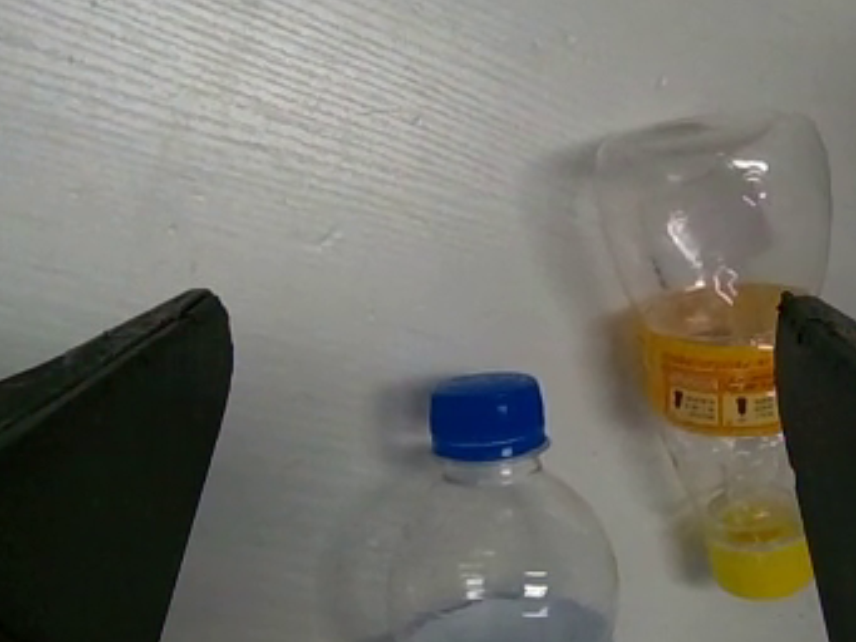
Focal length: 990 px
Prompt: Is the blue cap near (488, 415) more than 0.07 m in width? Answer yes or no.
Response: no

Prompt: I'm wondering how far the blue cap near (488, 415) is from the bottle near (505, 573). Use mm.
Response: 40 mm

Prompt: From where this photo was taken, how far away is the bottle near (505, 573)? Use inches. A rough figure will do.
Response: 10 in

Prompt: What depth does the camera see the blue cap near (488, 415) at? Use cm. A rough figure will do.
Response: 25 cm

